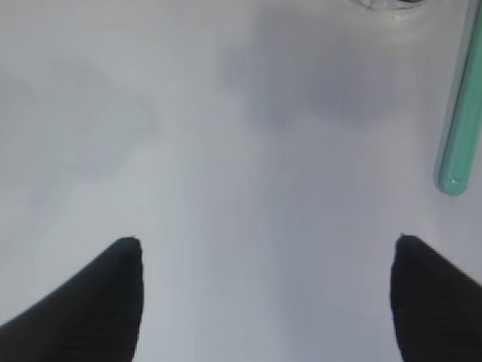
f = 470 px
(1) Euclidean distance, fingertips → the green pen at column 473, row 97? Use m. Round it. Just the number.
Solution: 0.20
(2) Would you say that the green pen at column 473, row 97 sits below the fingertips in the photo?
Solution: no
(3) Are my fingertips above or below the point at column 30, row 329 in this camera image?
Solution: above
